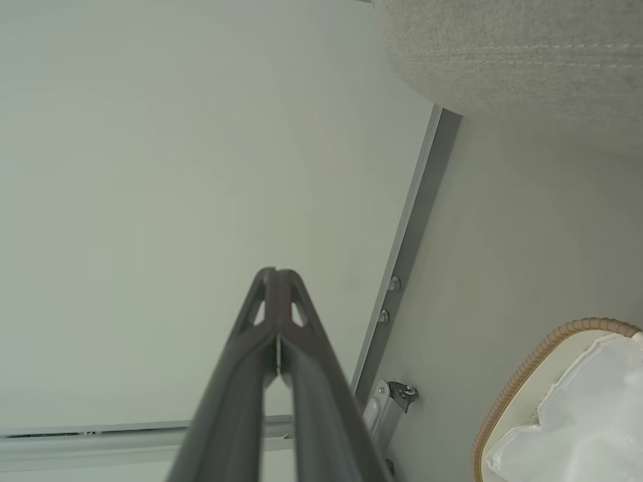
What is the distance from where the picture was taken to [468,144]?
735 millimetres

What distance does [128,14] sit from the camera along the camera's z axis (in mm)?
504

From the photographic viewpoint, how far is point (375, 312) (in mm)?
896

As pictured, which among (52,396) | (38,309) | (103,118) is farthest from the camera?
(52,396)

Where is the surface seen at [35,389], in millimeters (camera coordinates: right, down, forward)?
(-658, 347, 739)

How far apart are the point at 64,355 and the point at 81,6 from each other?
2.233 feet

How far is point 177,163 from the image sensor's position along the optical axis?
0.617 m

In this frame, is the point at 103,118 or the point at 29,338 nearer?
the point at 103,118

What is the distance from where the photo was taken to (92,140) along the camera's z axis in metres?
0.558

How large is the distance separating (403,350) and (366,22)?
70.3cm

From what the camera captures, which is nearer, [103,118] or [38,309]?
[103,118]

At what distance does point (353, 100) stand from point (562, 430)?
1.810 feet

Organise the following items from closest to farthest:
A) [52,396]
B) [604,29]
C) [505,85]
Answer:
1. [604,29]
2. [505,85]
3. [52,396]

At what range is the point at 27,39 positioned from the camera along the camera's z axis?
1.547 feet

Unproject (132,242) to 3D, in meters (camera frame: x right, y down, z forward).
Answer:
(-0.361, 0.003, 0.654)

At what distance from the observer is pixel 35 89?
0.501 metres

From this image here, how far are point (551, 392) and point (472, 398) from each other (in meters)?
0.292

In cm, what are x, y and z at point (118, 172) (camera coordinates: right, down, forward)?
(-35.3, -12.1, 59.3)

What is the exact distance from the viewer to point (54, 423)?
794 mm

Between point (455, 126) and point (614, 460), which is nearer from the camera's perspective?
point (614, 460)

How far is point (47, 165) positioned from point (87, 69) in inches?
6.87

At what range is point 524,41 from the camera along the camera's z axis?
206mm

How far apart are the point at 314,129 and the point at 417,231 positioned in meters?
0.358
